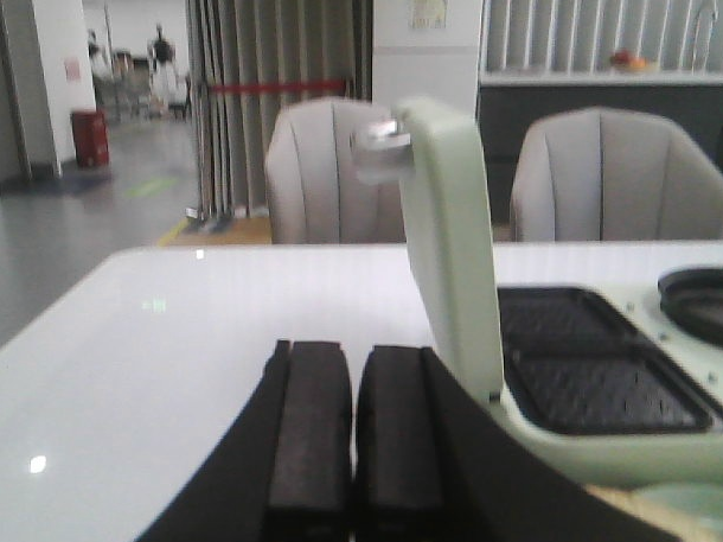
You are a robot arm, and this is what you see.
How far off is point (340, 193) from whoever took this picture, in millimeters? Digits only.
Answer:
1788
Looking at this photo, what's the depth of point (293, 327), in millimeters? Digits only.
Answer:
644
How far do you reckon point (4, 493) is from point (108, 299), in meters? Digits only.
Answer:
0.348
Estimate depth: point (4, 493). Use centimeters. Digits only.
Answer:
39.9
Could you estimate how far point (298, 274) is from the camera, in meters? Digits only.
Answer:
0.801
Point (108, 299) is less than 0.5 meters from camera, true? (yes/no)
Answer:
No
